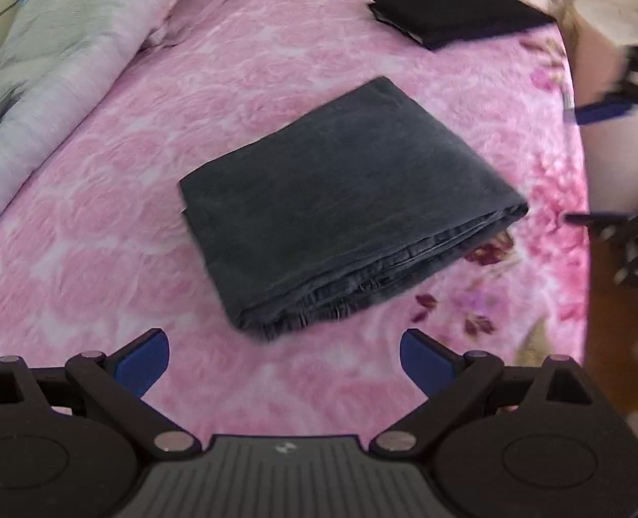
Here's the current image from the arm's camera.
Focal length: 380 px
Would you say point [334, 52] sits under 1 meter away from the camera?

Yep

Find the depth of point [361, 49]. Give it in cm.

59.5 centimeters

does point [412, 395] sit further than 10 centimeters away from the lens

Yep

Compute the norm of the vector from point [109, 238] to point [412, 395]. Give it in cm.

39.9 centimeters

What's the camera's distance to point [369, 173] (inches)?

15.2 inches

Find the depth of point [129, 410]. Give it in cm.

6.7 centimeters

